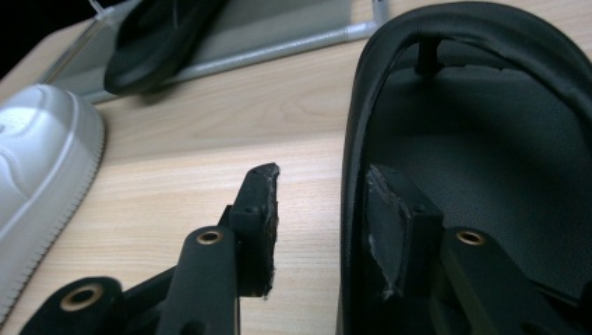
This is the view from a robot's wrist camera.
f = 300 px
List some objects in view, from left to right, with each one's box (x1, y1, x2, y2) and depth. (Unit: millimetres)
white shoe: [0, 85, 105, 325]; 243 mm
clear plastic tray: [39, 0, 377, 103]; 306 mm
black slipper: [103, 0, 226, 95]; 297 mm

